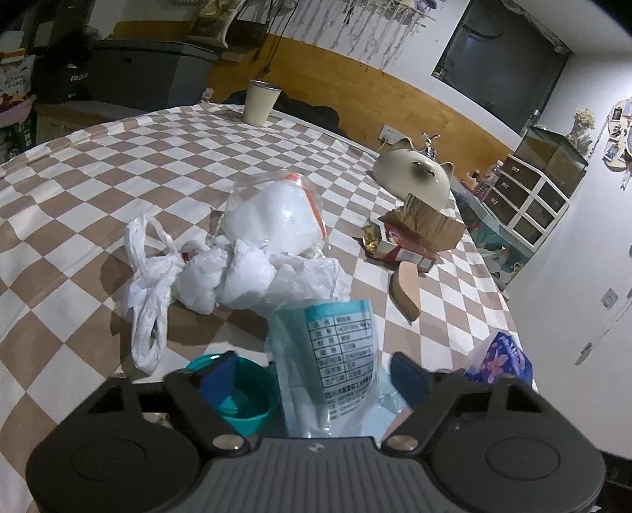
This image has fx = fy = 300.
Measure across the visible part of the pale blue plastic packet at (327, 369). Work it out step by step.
Real size ≈ 4.9 cm
Edges: (273, 374), (377, 366)
Size in pixels = √((377 - 273)² + (374 - 366)²) = 104 px
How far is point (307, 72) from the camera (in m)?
1.228
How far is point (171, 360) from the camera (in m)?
0.152
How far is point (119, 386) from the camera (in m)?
0.075
